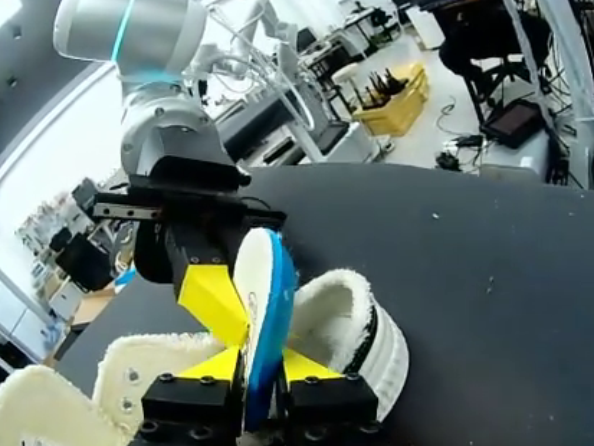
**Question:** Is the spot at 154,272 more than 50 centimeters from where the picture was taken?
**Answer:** no

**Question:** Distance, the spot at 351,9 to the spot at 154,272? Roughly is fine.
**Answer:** around 703 centimeters

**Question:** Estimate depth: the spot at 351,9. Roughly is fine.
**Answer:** around 531 centimeters

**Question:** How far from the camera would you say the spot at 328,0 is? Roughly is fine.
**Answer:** around 506 centimeters

